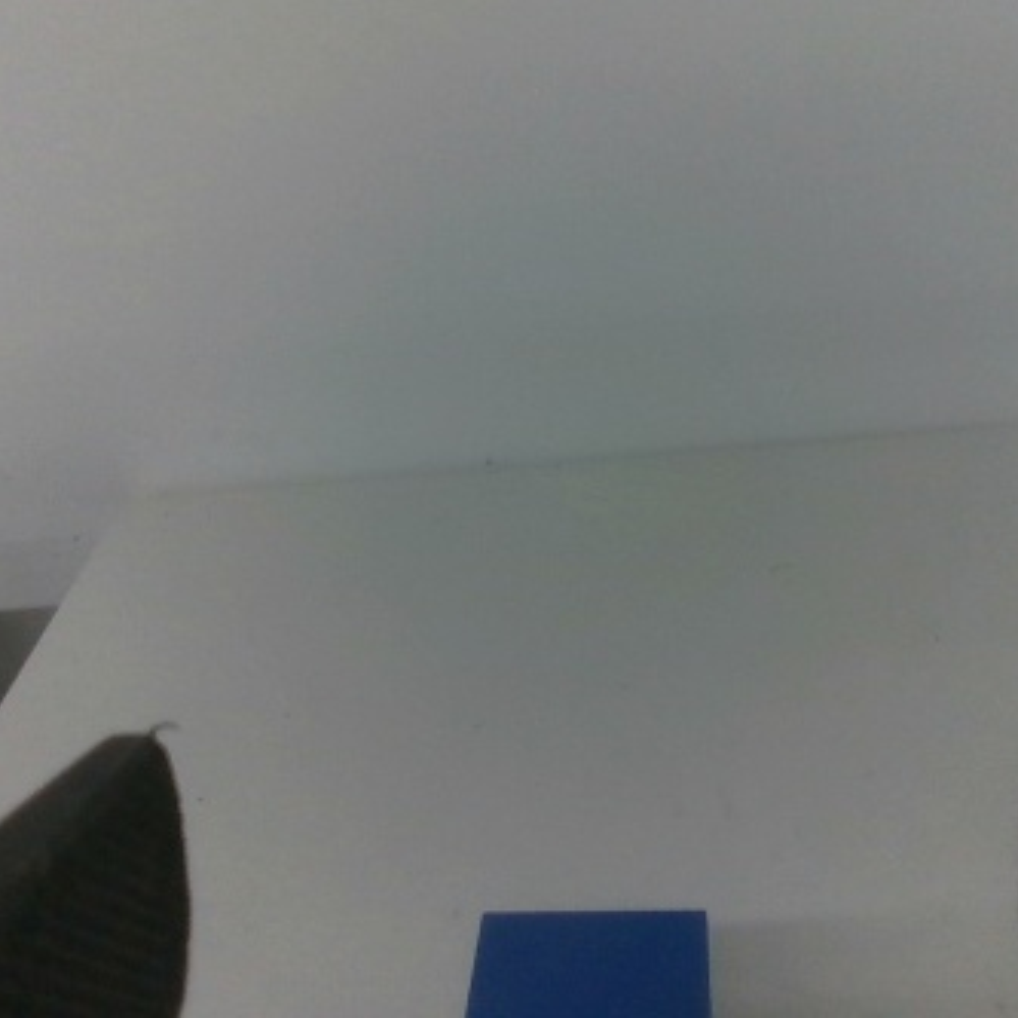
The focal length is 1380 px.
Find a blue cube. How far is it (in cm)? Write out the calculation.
Pixel: (597, 967)
Endpoints: (475, 964), (707, 964)
Apparent size = 707 − 475 = 232 px
Real size ≈ 4.9 cm
Distance = focal length × real size / apparent size = 1380 × 4.9 / 232 = 29.1 cm
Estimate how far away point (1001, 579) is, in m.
0.523
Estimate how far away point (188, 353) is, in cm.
62.2
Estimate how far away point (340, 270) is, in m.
0.605
